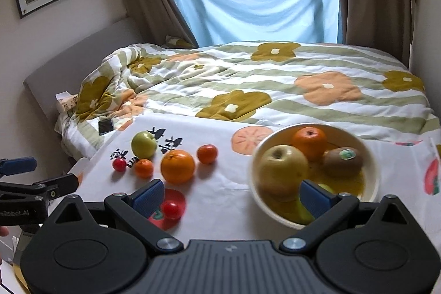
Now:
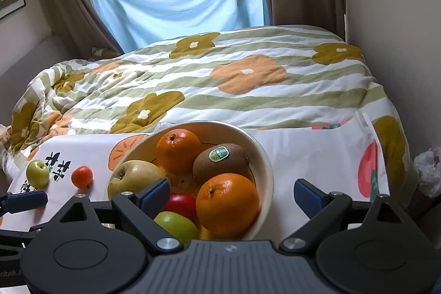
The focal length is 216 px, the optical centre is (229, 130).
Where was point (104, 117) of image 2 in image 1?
[186, 104]
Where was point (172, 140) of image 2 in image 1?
[309, 135]
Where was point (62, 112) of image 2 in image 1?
[136, 92]
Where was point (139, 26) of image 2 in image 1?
[218, 23]
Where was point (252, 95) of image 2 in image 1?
[333, 108]
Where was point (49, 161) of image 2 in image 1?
[150, 135]
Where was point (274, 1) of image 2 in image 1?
[350, 21]
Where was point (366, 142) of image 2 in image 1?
[432, 158]
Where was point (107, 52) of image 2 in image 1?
[182, 42]
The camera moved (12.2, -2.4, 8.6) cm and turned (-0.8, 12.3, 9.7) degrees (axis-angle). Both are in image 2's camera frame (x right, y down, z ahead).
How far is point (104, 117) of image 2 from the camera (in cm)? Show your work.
In image 1: (186, 104)
Lens distortion: too large to triangulate
Depth ≈ 80.7 cm
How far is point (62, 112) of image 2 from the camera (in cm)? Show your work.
In image 1: (136, 92)
Lens distortion: too large to triangulate
Depth ≈ 92.6 cm
